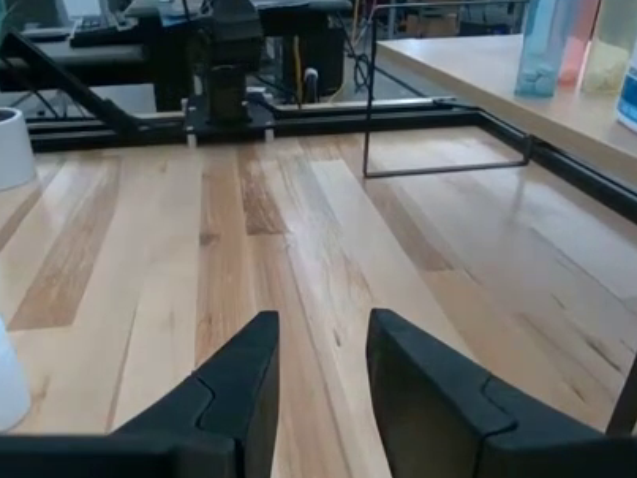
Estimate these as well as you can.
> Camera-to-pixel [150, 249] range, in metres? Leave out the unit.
0.451
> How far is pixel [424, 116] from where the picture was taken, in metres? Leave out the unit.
0.780
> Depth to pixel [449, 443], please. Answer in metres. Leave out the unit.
0.067
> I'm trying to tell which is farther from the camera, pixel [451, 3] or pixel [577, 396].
pixel [451, 3]
